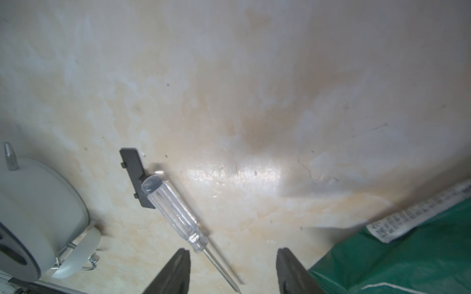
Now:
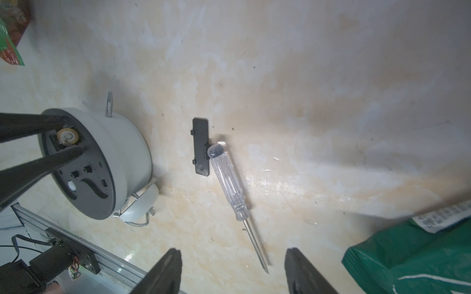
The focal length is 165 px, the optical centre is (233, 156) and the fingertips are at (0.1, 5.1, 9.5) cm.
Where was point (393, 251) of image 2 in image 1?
[350, 267]
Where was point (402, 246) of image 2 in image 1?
[359, 260]
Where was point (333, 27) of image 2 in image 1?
[242, 28]
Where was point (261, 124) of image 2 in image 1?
[194, 147]
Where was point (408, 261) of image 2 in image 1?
[366, 278]
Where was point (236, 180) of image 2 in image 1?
[186, 209]
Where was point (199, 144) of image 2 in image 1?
[134, 177]
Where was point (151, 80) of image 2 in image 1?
[59, 111]
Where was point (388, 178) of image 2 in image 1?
[337, 189]
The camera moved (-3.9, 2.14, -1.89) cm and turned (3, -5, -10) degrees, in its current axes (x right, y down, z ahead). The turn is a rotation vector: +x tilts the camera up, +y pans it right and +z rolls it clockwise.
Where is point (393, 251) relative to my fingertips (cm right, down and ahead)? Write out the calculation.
Match in image 1: (350, 267)
Lens distortion: small
Without the rotation = (350, 267) rotated by (-3, 5, 10) degrees = (354, 310)
Parallax in y = 310 - 251 = 59 px
Pixels from centre = 310 - 156 = 154 px
Depth = (focal length * move down - pixels from centre * move ahead) / parallax = (165 * 2.14 - 154 * (-1.89)) / 59 = (353.1 - (-291.06)) / 59 = 644.16 / 59 = 10.9 cm
Right of the camera: about 10.6 cm
Down from the camera: about 5.9 cm
Offset = (right, down, depth) - fingertips = (10.6, 5.9, 10.9) - (0.1, 5.1, 9.5) = (10.5, 0.8, 1.4) cm
Between the fingers? no
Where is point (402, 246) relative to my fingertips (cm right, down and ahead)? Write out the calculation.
Match in image 1: (359, 260)
Lens distortion: small
Without the rotation = (359, 260) rotated by (-3, 5, 10) degrees = (366, 305)
Parallax in y = 305 - 246 = 59 px
Pixels from centre = 305 - 156 = 149 px
Depth = (focal length * move down - pixels from centre * move ahead) / parallax = (165 * 2.14 - 149 * (-1.89)) / 59 = (353.1 - (-281.61)) / 59 = 634.71 / 59 = 10.8 cm
Right of the camera: about 11.1 cm
Down from the camera: about 5.5 cm
Offset = (right, down, depth) - fingertips = (11.1, 5.5, 10.8) - (0.1, 5.1, 9.5) = (11.0, 0.4, 1.3) cm
Between the fingers? no
